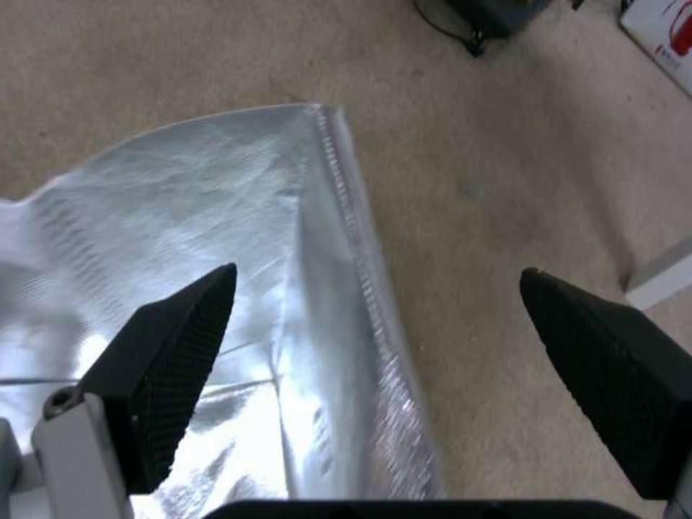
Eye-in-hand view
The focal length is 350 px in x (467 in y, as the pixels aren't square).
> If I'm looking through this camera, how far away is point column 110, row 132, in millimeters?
About 455mm.
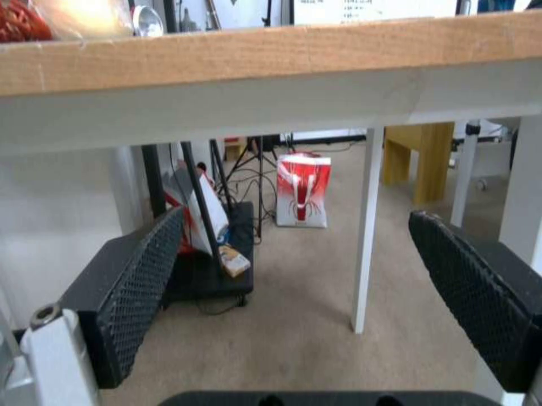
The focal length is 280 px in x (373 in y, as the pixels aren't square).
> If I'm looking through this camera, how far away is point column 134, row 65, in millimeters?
About 157mm.
